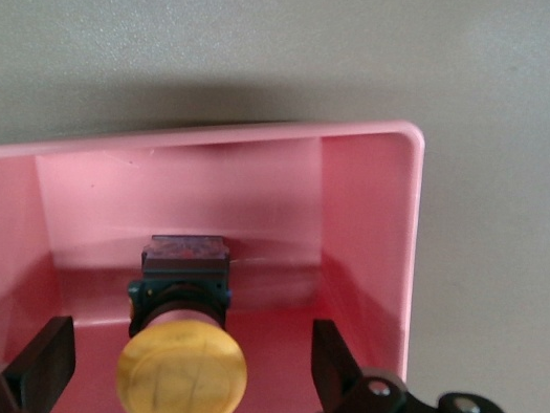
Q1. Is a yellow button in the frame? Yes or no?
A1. yes

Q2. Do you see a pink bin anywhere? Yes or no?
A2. yes

